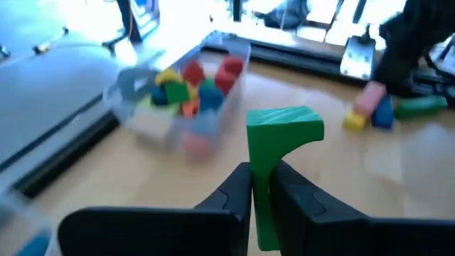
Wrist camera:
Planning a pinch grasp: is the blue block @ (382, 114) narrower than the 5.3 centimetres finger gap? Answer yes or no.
Yes.
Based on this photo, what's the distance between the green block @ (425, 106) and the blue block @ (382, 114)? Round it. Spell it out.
Seven centimetres.
